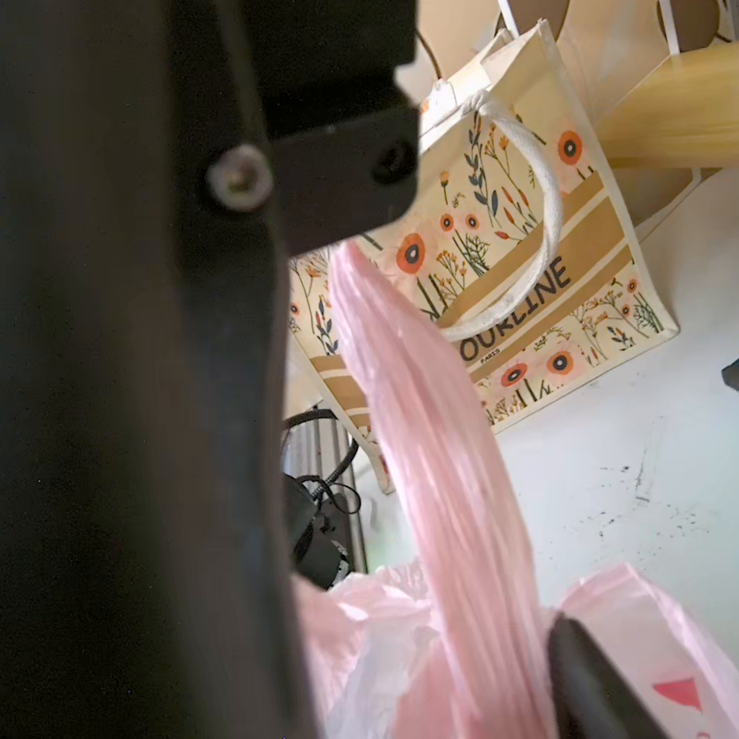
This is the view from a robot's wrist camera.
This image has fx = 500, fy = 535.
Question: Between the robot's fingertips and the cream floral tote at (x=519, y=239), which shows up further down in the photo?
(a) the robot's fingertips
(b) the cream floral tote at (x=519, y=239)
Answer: (a) the robot's fingertips

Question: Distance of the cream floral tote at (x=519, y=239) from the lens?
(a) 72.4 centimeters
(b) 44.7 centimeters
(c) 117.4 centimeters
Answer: (b) 44.7 centimeters

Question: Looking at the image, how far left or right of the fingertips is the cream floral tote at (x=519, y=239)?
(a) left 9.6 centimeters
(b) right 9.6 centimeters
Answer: (b) right 9.6 centimeters

